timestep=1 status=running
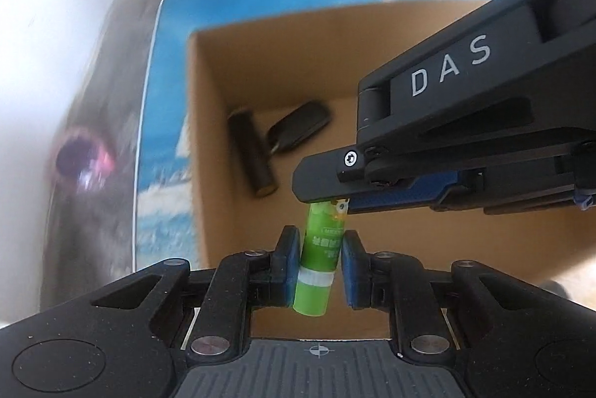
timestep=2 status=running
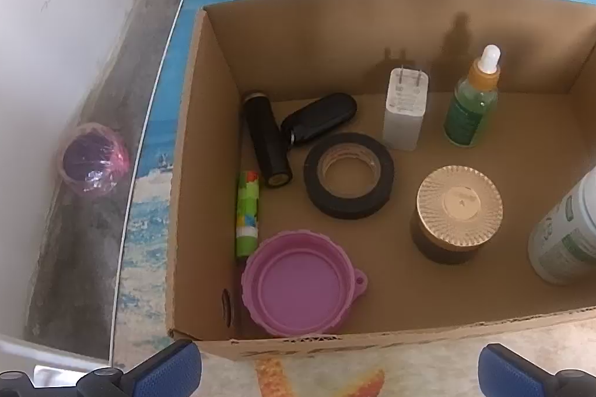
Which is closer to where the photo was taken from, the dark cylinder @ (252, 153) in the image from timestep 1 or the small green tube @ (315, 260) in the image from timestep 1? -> The small green tube is closest.
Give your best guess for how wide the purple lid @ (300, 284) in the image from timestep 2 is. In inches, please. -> Close to 2.8 inches.
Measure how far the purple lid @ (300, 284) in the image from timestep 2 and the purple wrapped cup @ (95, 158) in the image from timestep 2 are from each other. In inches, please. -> Around 27.9 inches, point to point.
